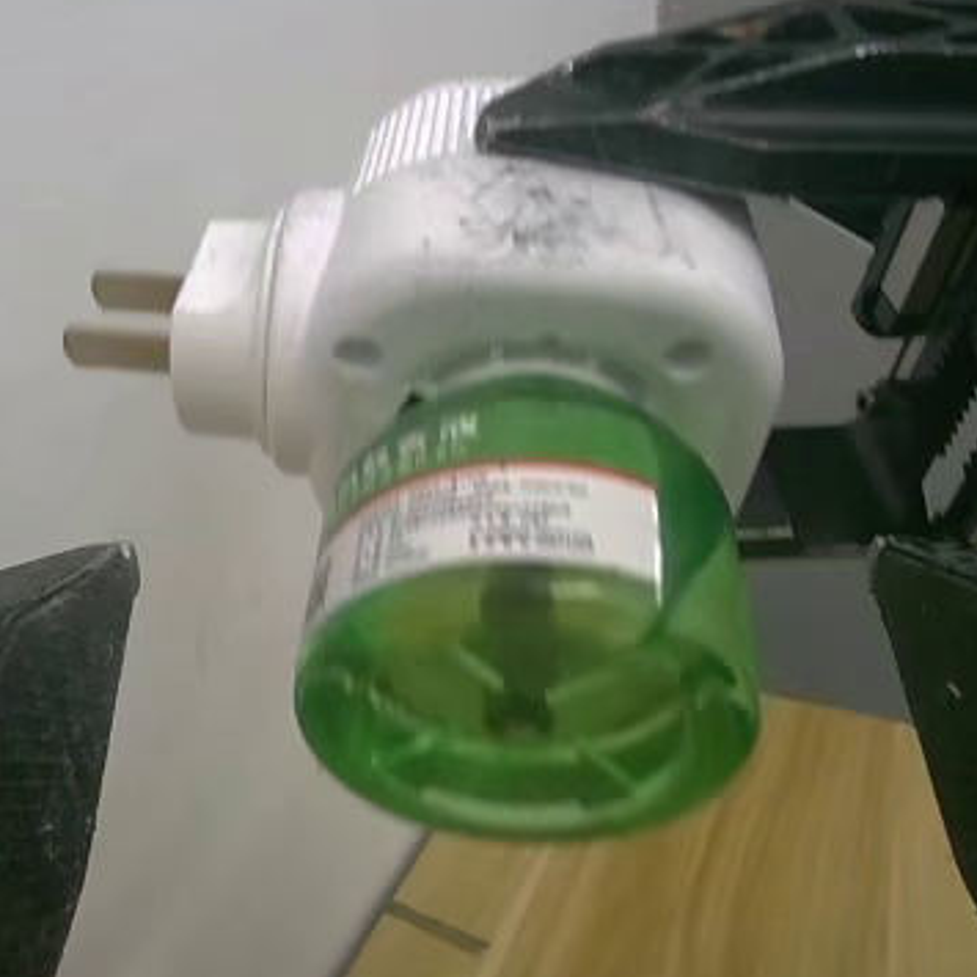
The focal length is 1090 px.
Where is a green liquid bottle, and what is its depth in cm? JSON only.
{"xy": [529, 653], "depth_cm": 9.3}
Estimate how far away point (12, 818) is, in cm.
7.2
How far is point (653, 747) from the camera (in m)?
0.098
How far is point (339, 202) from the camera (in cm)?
12.0
